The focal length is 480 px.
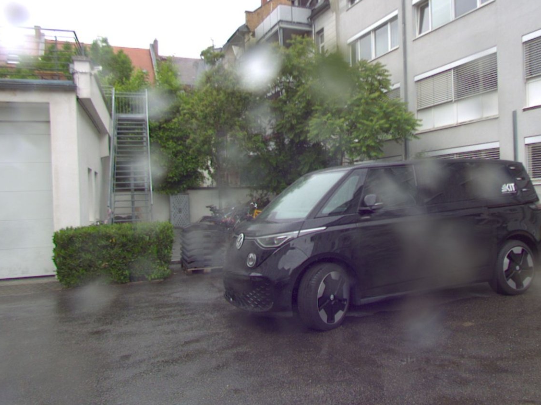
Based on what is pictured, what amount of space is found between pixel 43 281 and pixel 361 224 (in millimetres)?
7780

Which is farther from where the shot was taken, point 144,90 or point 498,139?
point 144,90

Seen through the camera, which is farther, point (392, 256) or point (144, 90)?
point (144, 90)

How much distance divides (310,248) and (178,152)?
57.0 ft

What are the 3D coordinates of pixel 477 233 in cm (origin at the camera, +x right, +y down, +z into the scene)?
(269, 39, 607)

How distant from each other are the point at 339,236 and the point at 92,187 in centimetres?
958

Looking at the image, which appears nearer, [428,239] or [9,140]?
[428,239]

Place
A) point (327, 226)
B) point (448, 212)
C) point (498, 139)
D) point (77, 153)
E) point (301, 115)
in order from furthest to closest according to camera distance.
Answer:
point (301, 115) → point (498, 139) → point (77, 153) → point (448, 212) → point (327, 226)

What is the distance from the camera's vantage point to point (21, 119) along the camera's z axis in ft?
34.8

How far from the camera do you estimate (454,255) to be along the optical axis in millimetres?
5889

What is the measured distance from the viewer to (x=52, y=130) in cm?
1019

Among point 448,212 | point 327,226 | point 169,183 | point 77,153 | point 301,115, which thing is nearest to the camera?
point 327,226

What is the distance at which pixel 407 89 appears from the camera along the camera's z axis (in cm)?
1958

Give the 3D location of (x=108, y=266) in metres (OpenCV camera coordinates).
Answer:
(-2.80, 1.08, 8.51)

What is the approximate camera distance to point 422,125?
16.0 meters

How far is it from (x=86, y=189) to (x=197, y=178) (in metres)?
10.7

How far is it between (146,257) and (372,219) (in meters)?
4.72

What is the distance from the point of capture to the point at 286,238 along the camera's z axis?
522 cm

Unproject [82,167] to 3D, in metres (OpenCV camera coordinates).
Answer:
(-4.13, -0.75, 10.81)

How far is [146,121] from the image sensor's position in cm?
1885

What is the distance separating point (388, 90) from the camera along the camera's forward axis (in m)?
18.9

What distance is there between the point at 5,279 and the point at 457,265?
9.38 metres

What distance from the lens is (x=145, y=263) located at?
8.76 m
